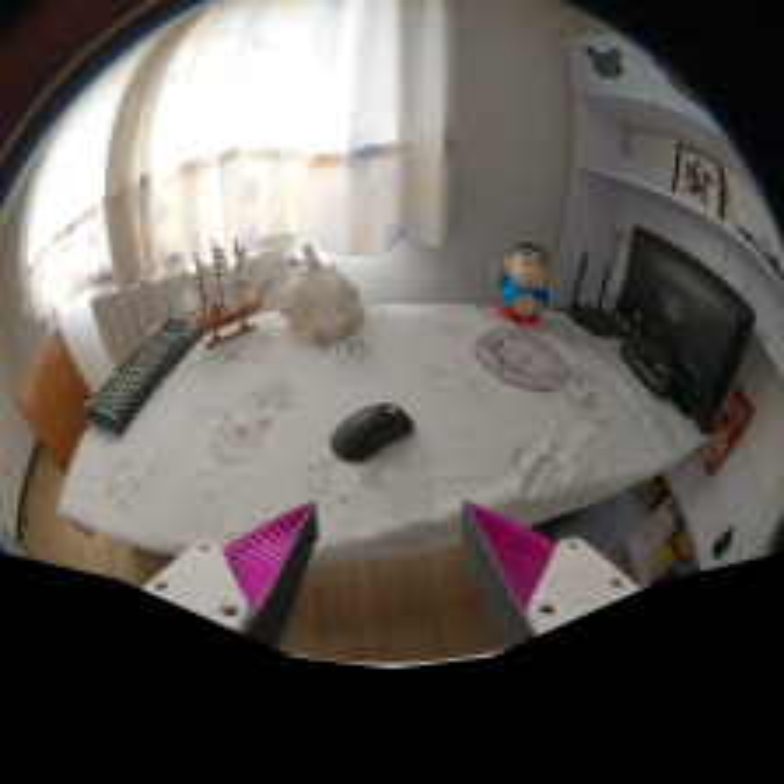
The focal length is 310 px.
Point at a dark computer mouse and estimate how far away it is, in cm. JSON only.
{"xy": [369, 432], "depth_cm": 42.0}
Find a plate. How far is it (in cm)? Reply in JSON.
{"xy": [523, 358], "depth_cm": 63.2}
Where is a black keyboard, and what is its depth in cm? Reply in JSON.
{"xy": [145, 369], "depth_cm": 46.5}
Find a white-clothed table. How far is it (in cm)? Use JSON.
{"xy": [211, 463], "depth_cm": 37.2}
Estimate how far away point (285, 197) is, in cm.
74.5
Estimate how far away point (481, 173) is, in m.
0.745
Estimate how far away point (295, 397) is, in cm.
49.7
